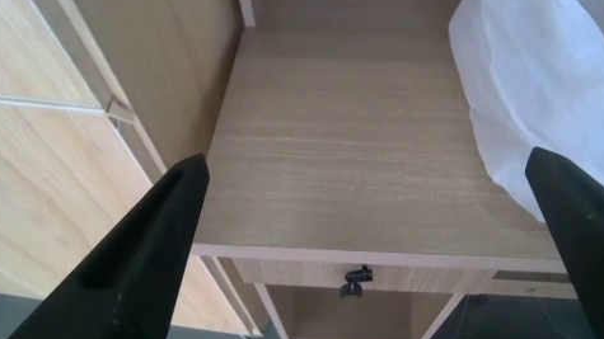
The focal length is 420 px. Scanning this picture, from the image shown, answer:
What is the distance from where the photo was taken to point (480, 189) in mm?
417

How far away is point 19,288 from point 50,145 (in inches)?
36.63

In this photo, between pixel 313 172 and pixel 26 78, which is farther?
pixel 313 172

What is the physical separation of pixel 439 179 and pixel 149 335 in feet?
1.241

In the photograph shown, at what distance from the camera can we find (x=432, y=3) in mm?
611

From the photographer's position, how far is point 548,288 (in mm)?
478

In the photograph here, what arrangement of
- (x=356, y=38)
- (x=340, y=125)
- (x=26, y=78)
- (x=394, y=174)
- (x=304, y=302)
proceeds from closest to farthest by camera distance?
(x=26, y=78), (x=394, y=174), (x=340, y=125), (x=356, y=38), (x=304, y=302)

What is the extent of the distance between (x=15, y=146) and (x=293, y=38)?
13.39 inches

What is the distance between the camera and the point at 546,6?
1.210ft

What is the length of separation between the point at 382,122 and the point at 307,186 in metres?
0.120

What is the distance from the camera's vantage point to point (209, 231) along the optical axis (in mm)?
408

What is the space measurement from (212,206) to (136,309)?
0.342 metres

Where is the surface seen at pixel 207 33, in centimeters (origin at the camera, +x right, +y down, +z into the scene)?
(-11.1, -16.1, 51.5)

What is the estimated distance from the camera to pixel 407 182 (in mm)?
426

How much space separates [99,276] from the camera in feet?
0.290

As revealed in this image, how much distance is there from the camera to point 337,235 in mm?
396

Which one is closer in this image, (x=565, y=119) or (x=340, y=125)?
(x=565, y=119)

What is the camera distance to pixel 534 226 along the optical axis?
39.0cm

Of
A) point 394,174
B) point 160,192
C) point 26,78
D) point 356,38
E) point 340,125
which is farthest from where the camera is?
point 356,38

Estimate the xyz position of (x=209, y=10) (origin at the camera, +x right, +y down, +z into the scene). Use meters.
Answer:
(-0.109, -0.187, 0.511)

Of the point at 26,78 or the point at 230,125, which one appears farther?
the point at 230,125

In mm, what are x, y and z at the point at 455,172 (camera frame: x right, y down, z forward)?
(161, 3, 431)
